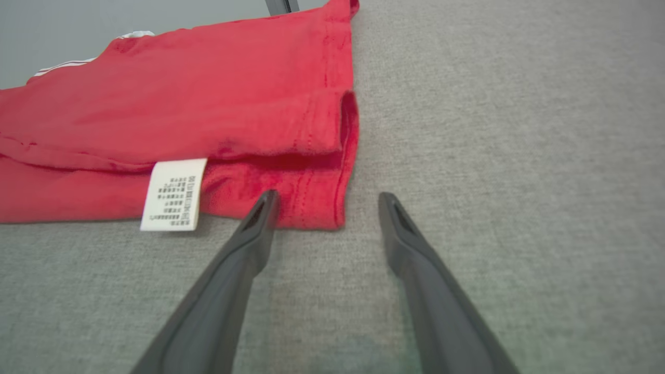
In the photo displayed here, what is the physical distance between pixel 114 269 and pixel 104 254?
0.038 feet

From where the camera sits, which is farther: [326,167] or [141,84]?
[141,84]

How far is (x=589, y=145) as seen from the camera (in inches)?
4.05

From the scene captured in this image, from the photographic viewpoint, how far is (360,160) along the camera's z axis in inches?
4.58

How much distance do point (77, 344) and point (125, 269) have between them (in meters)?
0.03

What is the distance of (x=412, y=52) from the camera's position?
161 millimetres

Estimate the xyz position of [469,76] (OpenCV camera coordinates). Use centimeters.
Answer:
(7.7, -6.0, 13.9)

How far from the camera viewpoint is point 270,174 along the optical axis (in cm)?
11.0

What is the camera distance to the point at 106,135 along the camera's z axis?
0.452 ft

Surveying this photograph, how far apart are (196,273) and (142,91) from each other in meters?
0.15

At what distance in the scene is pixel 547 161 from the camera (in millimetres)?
102

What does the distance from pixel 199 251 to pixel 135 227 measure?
1.56 inches

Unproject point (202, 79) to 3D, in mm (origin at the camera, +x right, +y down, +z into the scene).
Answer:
(-89, -73, 176)

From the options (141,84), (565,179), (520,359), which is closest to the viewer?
(520,359)

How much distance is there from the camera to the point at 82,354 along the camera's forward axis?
0.09m

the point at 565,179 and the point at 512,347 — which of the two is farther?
the point at 565,179

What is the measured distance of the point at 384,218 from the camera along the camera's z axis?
0.09 meters

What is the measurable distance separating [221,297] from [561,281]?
0.10m

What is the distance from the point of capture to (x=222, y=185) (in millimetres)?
110

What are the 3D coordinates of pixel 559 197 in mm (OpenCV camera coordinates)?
(86, 5, 93)

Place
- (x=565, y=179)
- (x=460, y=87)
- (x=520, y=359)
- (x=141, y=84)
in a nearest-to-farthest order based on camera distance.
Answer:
(x=520, y=359) → (x=565, y=179) → (x=460, y=87) → (x=141, y=84)

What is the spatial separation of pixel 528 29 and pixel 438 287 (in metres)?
0.19

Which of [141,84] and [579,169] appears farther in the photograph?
[141,84]
